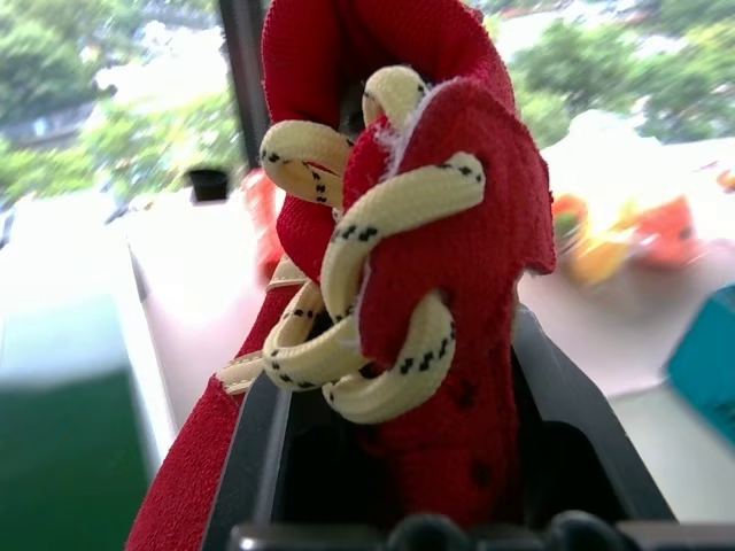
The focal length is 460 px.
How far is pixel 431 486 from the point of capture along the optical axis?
0.193ft

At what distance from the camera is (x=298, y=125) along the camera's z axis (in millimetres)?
68

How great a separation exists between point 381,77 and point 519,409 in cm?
5.0

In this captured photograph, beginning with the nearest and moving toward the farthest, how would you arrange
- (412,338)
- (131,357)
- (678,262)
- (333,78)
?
(412,338), (333,78), (131,357), (678,262)

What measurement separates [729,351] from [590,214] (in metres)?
0.162

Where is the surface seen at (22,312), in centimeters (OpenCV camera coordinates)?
(-23.0, 2.4, 29.9)

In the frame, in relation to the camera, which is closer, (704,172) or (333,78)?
(333,78)

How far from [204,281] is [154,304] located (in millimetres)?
49

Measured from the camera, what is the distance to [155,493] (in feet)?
0.244

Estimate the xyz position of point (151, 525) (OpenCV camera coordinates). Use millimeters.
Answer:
(-34, 39, 70)

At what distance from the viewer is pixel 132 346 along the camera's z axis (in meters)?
0.272

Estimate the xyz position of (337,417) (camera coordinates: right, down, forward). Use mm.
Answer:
(-4, 19, 61)

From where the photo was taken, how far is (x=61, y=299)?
309mm

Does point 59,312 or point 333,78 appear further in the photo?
point 59,312

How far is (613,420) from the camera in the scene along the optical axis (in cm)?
6.1

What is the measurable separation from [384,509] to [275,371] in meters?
0.024

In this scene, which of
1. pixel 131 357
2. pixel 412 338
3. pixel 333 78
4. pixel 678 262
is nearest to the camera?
pixel 412 338

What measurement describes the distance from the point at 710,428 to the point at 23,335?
44.8cm

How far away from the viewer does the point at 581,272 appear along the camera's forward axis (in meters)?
0.413

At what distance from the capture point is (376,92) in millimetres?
61

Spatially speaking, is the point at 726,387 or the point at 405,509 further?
the point at 726,387

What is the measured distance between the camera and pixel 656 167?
0.447 meters
